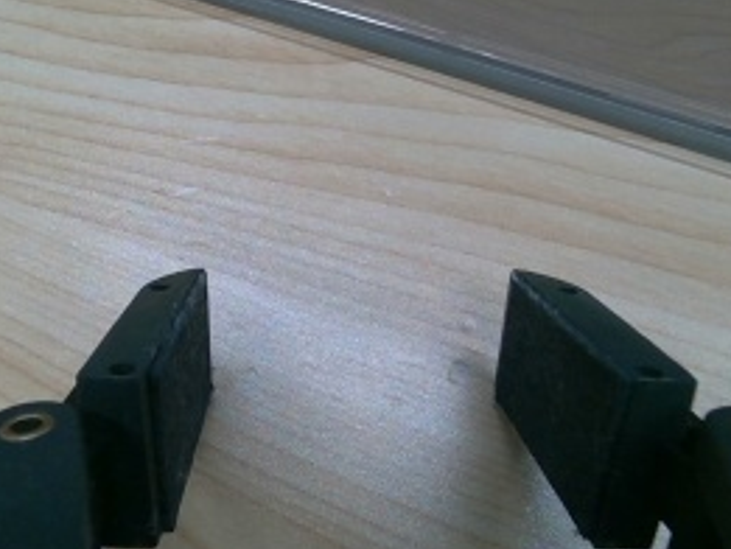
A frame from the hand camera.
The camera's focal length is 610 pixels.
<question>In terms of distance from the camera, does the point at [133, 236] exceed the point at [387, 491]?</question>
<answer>Yep.</answer>
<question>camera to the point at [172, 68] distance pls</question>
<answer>14.6 cm from the camera.</answer>
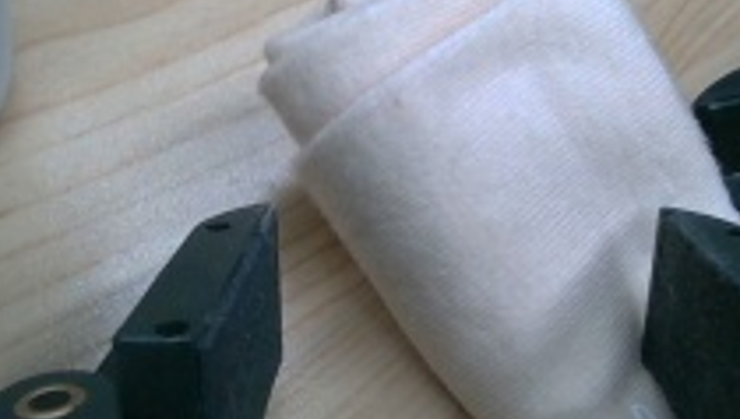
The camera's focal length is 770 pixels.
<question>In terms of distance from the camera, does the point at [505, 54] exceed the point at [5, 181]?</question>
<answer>Nope.</answer>
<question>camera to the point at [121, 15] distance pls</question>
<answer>14.3 cm from the camera.</answer>
